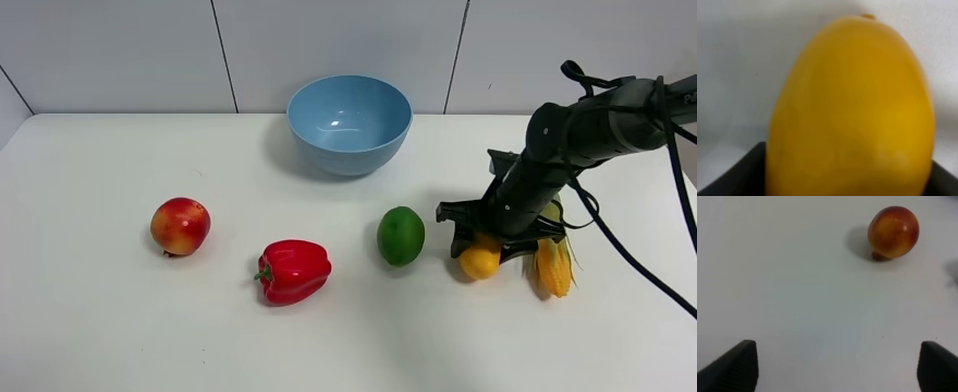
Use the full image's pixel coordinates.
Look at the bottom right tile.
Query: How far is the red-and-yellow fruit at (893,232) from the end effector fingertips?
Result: 279 mm.
